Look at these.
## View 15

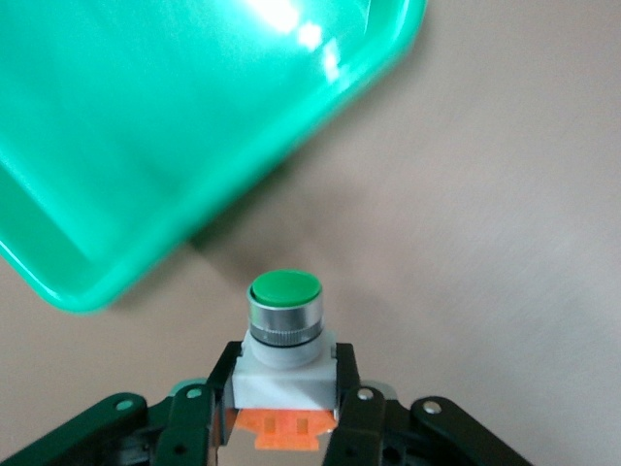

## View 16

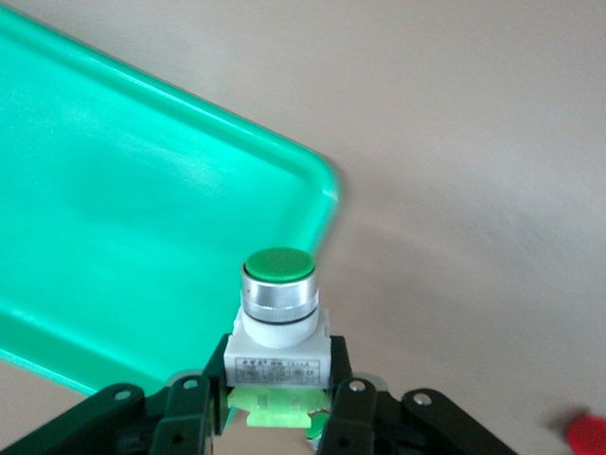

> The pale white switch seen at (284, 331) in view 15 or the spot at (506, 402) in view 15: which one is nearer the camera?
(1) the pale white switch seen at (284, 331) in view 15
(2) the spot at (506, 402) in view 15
1
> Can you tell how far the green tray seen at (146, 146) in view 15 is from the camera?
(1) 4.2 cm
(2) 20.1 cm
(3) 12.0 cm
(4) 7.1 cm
2
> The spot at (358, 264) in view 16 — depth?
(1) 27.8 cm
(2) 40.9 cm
1
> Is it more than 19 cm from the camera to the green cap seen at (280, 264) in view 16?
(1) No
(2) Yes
1
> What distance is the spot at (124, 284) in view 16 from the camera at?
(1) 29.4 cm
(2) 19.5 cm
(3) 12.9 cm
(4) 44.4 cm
1
